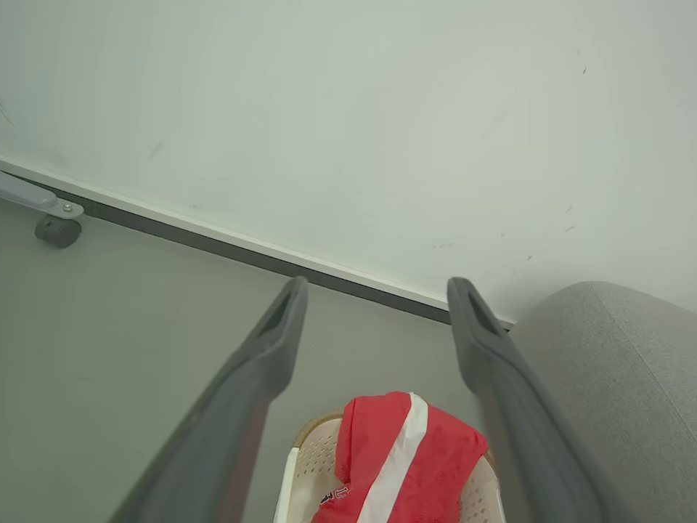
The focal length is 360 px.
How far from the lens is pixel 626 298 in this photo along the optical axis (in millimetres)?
562

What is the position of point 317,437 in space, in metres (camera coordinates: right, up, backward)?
(-0.038, -0.220, -0.429)

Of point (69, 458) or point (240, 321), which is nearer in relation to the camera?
point (69, 458)

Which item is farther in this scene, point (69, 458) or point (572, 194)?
point (572, 194)

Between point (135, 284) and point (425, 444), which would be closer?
point (425, 444)

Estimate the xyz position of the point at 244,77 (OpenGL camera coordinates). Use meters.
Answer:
(-0.162, 0.289, -0.567)

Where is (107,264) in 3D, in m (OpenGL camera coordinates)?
(-0.433, -0.006, -0.651)

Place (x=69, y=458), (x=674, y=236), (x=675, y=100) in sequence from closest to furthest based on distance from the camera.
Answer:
(x=69, y=458), (x=675, y=100), (x=674, y=236)

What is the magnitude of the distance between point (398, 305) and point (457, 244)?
0.207m

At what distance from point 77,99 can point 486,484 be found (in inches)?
34.15

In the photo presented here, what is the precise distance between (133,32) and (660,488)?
94.7 cm

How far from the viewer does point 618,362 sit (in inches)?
18.87

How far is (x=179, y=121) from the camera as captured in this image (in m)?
0.611

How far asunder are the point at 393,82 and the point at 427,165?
0.152 m

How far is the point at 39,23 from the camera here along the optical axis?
534 millimetres

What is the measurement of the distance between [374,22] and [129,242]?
0.590 metres

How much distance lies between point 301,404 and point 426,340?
346 mm

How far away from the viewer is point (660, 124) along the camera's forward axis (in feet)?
1.835

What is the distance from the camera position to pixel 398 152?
62.2 centimetres

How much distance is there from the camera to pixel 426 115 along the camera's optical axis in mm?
583

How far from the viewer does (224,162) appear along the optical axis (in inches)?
25.56

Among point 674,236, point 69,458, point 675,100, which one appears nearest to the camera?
point 69,458

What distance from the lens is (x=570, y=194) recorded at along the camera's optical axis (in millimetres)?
646
